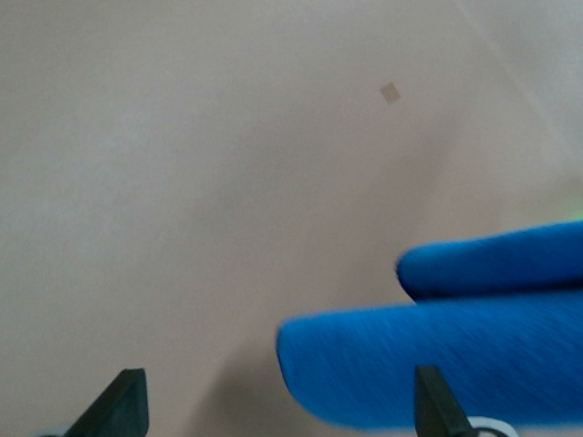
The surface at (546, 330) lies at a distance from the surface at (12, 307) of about 13 in.
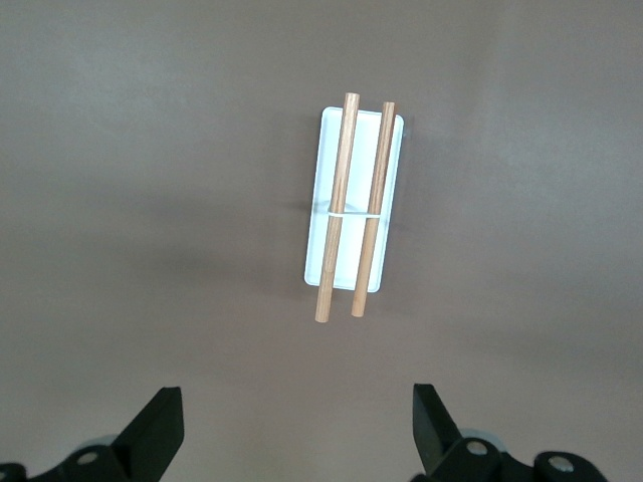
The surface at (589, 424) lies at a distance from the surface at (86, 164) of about 32 in.
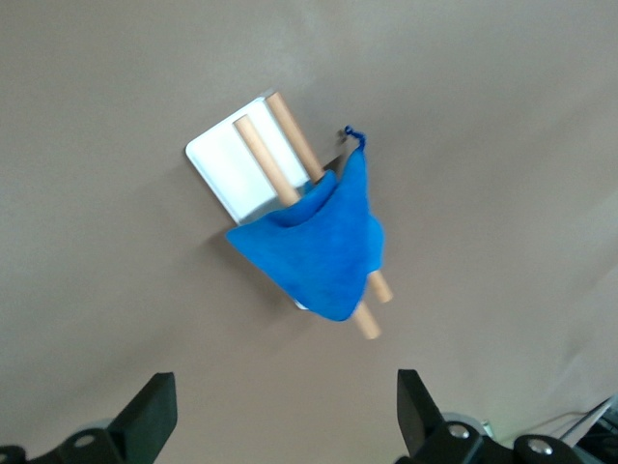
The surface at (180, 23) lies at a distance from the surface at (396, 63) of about 10 in.
